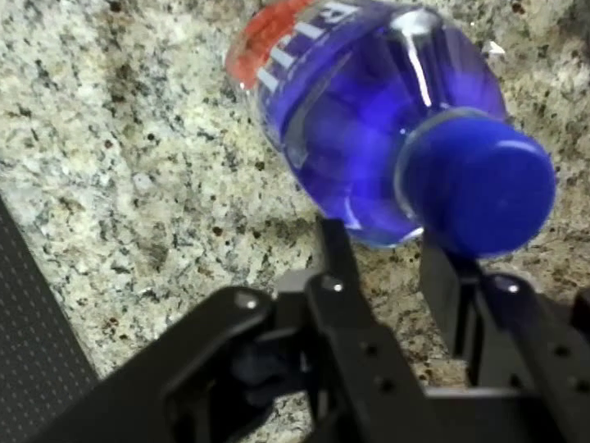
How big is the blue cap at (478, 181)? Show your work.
Actual size ≈ 3.2 cm
Edge pixels: (443, 120), (517, 248)
Size in the image = √((517 - 443)² + (248 - 120)²) = 148 px
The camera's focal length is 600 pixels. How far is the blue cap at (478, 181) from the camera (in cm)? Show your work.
Distance from the camera = focal length × actual size / size in the image = 600 × 3.2 / 148 = 13.0 cm
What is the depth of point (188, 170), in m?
0.300
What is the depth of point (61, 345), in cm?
127.5
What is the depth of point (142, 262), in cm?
31.4
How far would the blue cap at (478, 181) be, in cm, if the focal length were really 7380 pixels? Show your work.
Distance from the camera = focal length × actual size / size in the image = 7380 × 3.2 / 148 = 159.6 cm
